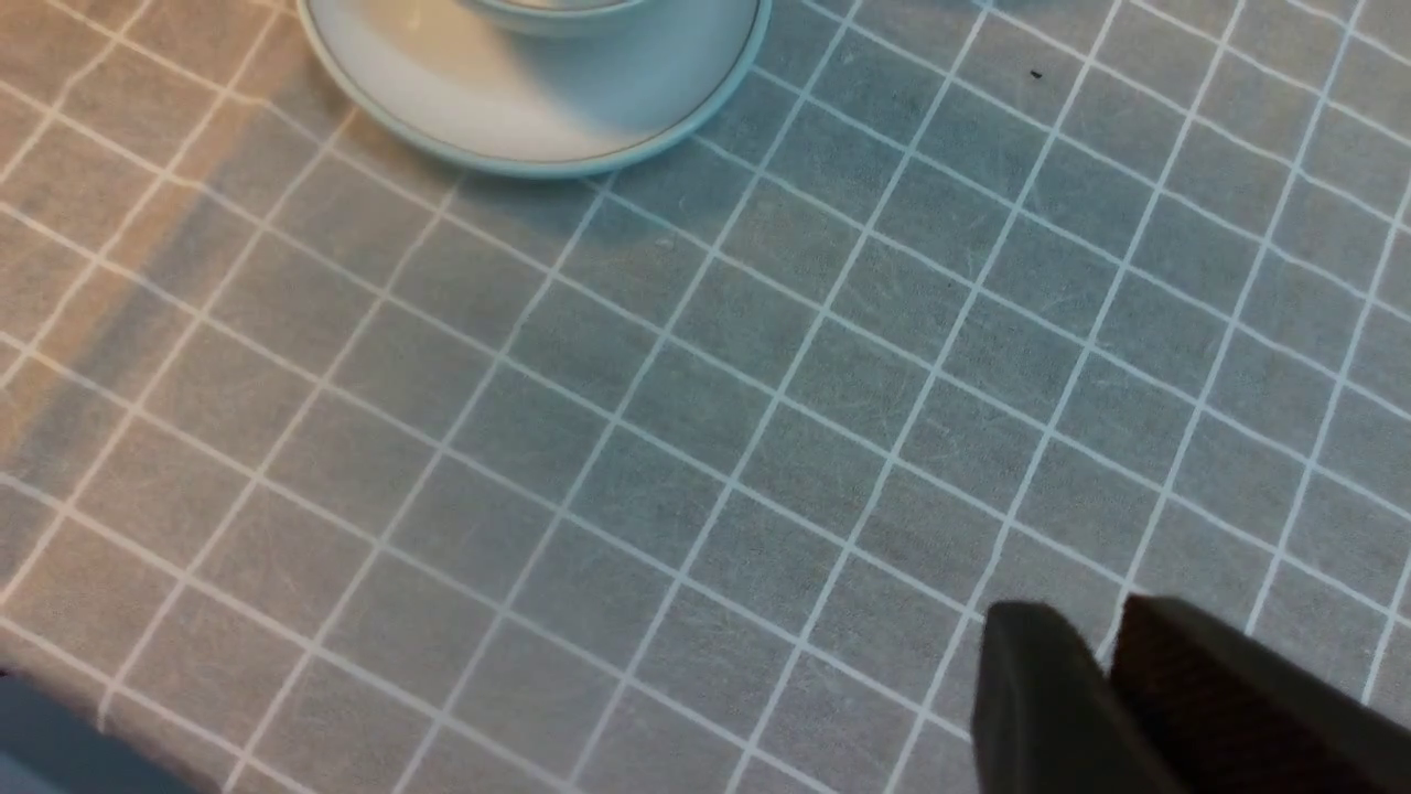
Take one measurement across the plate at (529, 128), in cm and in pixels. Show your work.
Real size ~ 14.5 cm
Edge pixels: (340, 89), (735, 89)
Apparent size = 735 - 340 = 395 px
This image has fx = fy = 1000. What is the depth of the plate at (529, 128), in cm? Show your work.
Distance = focal length * real size / apparent size = 1000 * 14.5 / 395 = 36.7 cm
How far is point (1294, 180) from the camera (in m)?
0.424
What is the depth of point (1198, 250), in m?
0.411
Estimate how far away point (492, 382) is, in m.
0.366
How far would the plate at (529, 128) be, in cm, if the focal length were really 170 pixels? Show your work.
Distance = focal length * real size / apparent size = 170 * 14.5 / 395 = 6.2 cm
